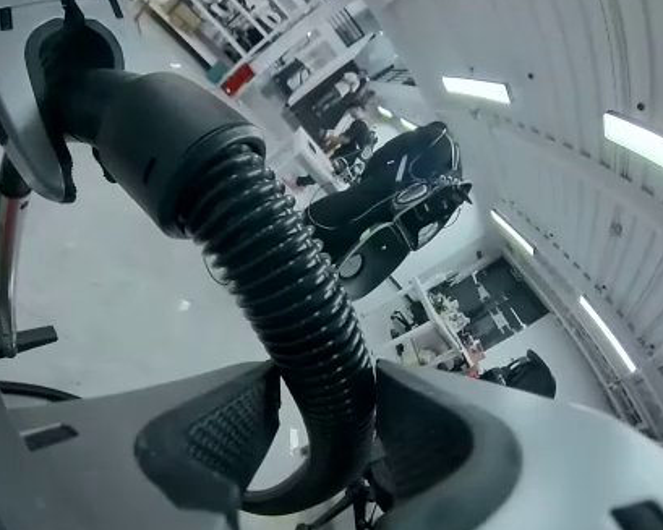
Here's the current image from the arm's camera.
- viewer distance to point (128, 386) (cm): 66.4
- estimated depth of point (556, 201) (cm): 249.9
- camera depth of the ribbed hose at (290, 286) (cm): 7.9
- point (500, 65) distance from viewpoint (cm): 182.8
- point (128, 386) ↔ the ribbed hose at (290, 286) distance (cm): 99.4
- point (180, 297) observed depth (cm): 104.2
